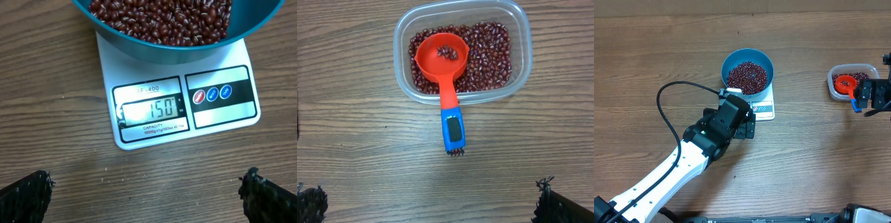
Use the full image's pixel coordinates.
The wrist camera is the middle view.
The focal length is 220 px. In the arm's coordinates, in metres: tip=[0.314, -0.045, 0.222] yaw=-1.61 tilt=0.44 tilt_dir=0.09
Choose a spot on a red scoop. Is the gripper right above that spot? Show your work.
Red scoop: pixel (444, 60)
Where the gripper would land: (443, 145)
Offset right in the image ≈ 0.000 m
Offset up in the image ≈ 0.117 m
Image right, in the arm's axes = (cos(yaw), sin(yaw)) = (cos(-1.61), sin(-1.61)) = (-0.039, -0.999)
Image up, in the arm's axes = (-sin(yaw), cos(yaw)) = (0.999, -0.039)
Move = offset right · image right + offset up · image up = 0.000 · (-0.039, -0.999) + 0.117 · (0.999, -0.039) = (0.117, -0.005) m
Goal = tip + move = (0.314, -0.045) + (0.117, -0.005) = (0.431, -0.050) m
Distance to move = √(0.117² + (-0.005)²) = 0.117 m
Lined up (within 0.02 m)? 0.117 ≥ 0.02, so no
